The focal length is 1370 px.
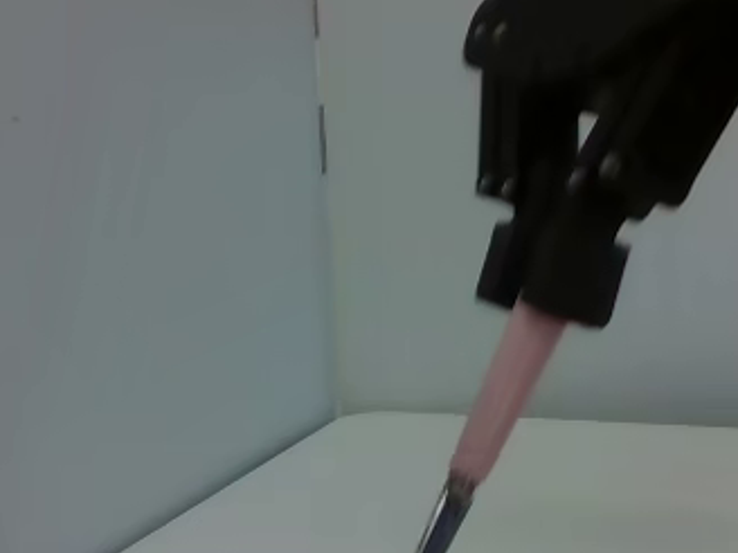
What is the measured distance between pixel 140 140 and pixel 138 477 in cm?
17.8

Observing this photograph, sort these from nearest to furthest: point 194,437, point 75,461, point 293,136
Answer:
point 75,461 → point 194,437 → point 293,136

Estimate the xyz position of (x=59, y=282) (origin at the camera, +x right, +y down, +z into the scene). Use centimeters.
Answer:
(-14.8, 0.3, 65.1)

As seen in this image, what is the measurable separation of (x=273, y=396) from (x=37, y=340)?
0.25 m

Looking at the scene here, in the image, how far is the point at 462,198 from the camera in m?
0.91

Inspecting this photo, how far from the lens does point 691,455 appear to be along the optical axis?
0.81m

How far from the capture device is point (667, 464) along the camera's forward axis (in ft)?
2.59

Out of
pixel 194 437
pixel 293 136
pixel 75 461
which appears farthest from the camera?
pixel 293 136

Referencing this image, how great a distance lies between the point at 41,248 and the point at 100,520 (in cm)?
14.3

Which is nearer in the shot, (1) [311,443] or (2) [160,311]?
(2) [160,311]

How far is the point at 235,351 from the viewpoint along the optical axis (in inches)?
32.08

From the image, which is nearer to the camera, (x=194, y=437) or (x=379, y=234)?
(x=194, y=437)

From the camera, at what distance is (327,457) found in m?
0.85

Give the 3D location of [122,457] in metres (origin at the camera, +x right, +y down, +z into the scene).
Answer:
(-0.127, 0.094, 0.700)

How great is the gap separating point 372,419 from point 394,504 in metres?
0.20

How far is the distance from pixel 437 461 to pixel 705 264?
0.21 meters

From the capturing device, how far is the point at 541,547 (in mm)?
664

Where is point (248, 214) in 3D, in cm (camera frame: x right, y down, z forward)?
(-7.3, -3.8, 83.1)

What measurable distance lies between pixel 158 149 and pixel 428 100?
0.24 metres

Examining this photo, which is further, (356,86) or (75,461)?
(356,86)

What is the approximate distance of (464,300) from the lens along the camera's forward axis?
0.93 meters

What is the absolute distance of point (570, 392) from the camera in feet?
3.00

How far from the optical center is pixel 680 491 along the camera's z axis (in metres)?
0.74
